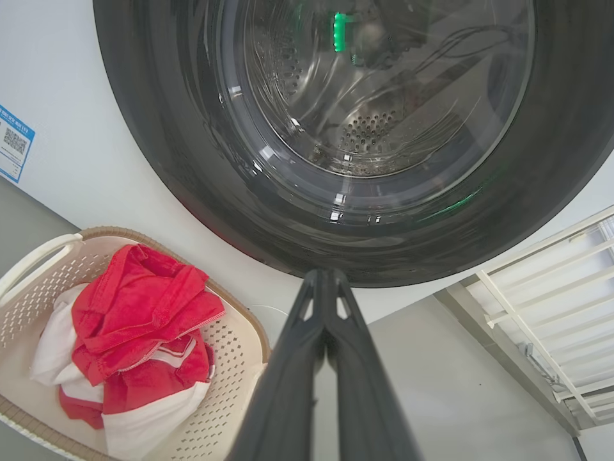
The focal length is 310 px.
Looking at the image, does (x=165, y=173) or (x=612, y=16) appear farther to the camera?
(x=165, y=173)

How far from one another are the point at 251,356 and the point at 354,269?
0.683 ft

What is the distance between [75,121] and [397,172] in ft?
1.257

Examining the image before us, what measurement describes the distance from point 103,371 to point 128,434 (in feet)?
0.305

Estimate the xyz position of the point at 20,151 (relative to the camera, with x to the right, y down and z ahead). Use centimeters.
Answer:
(-35.7, -9.9, 40.6)

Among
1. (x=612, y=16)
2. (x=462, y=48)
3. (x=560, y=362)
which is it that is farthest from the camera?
(x=560, y=362)

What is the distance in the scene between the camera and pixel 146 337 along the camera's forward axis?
0.387 metres

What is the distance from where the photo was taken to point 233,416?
0.401m

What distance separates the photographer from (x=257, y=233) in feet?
1.374

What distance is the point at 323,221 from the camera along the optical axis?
0.419 metres

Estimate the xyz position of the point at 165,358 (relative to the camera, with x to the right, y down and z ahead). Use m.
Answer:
(-0.185, 0.168, 0.411)

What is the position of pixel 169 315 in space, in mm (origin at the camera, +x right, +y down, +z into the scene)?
(-172, 107, 397)

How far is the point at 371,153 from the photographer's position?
394 millimetres

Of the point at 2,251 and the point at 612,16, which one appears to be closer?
the point at 612,16

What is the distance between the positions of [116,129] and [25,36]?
0.115m

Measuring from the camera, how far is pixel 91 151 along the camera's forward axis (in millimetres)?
391

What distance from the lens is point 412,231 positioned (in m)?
0.396

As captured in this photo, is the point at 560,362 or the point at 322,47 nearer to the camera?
the point at 322,47

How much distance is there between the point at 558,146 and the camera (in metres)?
0.285

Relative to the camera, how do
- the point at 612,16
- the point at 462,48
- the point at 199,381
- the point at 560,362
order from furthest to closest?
the point at 560,362 → the point at 199,381 → the point at 462,48 → the point at 612,16

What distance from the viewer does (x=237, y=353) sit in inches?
18.81

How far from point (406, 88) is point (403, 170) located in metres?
0.096

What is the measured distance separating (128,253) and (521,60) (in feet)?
1.579
